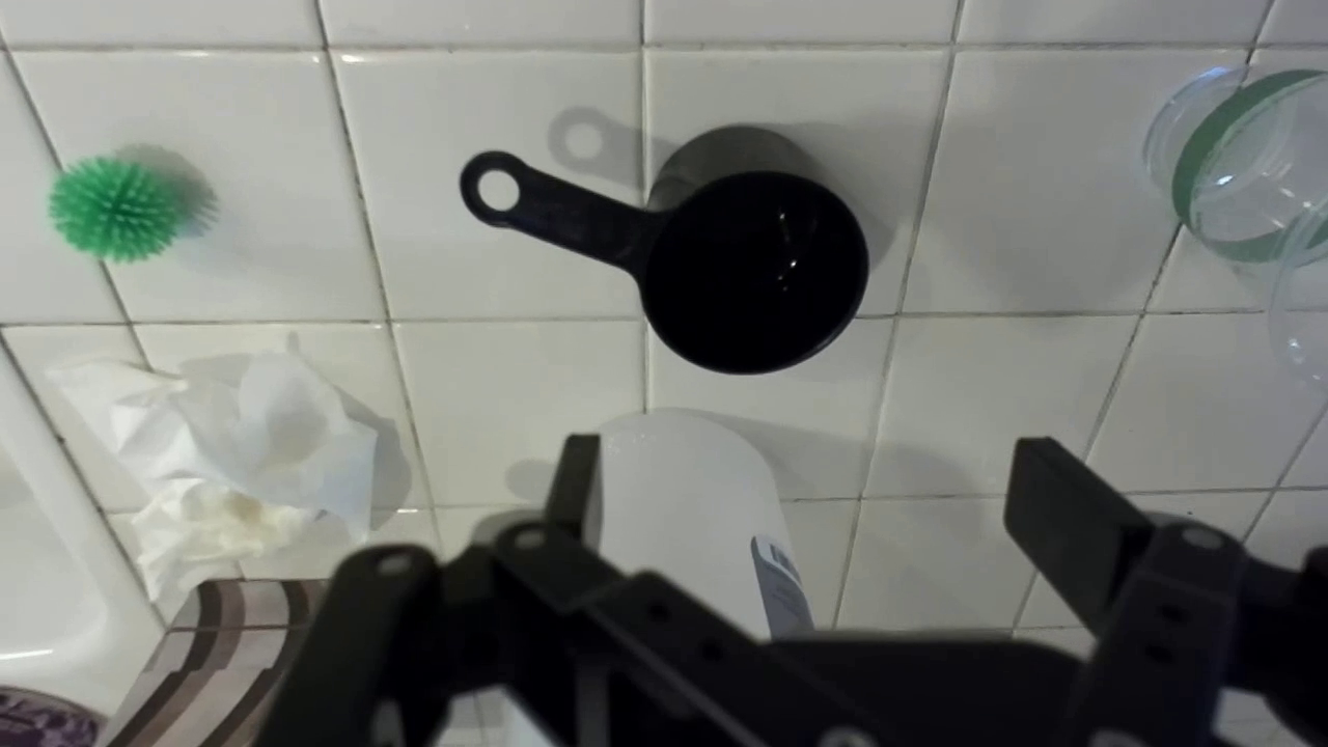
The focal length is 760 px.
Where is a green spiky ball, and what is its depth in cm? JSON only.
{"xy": [117, 209], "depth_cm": 26.7}
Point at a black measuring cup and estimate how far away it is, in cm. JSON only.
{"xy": [752, 274], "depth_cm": 30.8}
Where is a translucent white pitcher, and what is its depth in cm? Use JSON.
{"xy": [680, 498], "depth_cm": 31.8}
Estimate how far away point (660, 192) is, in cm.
27.2
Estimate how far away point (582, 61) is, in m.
0.272
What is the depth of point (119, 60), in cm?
26.6
